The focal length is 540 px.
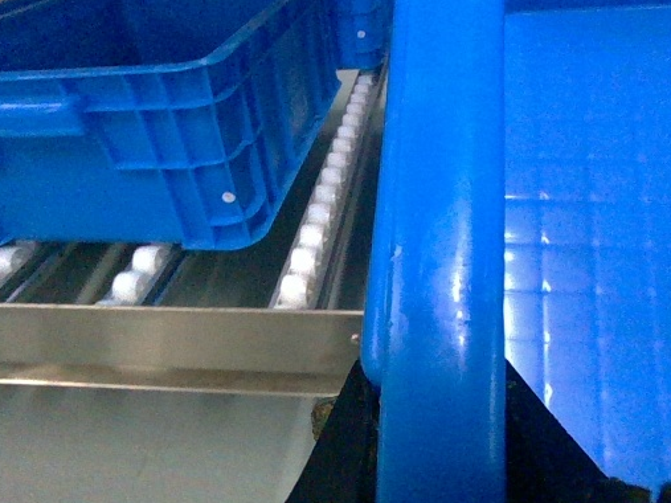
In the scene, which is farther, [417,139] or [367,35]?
[367,35]

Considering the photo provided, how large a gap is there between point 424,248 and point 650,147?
215mm

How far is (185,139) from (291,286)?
0.14 m

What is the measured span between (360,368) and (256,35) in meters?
0.43

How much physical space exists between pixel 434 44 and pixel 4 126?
17.62 inches

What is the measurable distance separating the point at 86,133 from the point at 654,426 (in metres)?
0.42

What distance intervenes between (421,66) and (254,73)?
1.306 feet

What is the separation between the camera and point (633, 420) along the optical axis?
195mm

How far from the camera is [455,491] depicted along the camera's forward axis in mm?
65

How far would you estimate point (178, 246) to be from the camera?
542 mm

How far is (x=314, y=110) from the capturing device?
666 millimetres

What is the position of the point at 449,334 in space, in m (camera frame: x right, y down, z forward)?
(0.015, 0.011, 0.070)

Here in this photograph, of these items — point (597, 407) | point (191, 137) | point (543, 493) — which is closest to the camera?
point (543, 493)

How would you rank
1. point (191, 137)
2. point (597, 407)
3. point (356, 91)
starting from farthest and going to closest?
point (356, 91)
point (191, 137)
point (597, 407)

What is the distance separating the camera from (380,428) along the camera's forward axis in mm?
70

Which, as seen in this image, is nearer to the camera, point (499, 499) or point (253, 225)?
point (499, 499)

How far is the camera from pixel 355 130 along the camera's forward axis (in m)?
0.68

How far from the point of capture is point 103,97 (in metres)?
0.42

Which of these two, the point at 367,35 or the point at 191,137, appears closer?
the point at 191,137

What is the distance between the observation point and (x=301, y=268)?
47.6cm

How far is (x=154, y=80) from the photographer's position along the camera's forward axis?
0.40 metres

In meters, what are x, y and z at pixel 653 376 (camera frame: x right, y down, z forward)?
(0.124, 0.049, 0.200)

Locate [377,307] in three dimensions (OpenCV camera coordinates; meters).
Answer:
(0.006, 0.008, 0.074)
